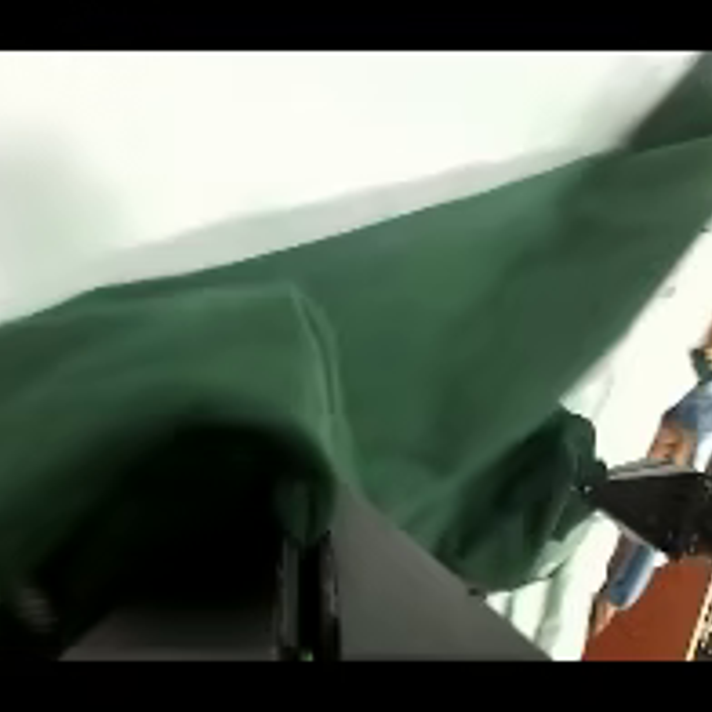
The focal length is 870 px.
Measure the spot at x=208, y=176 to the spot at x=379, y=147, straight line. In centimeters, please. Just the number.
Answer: 9.6
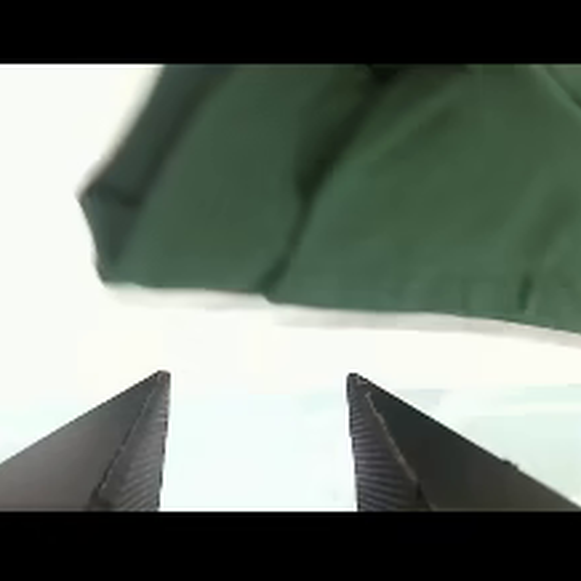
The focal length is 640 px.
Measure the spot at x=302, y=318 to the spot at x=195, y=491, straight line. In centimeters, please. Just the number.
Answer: 11.0
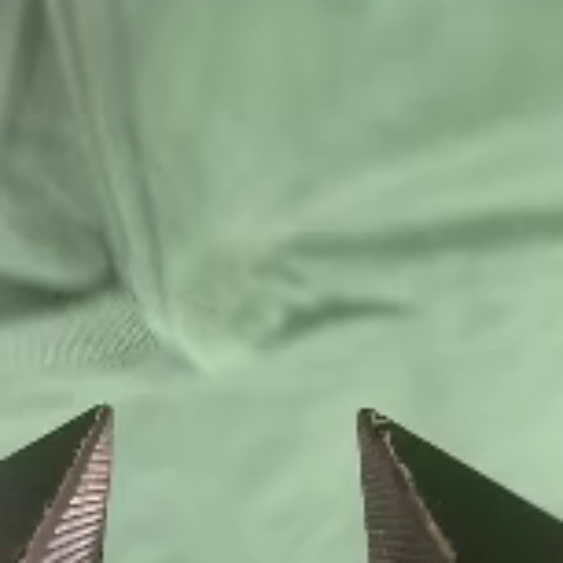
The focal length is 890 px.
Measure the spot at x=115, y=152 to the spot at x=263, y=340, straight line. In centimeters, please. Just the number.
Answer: 7.5
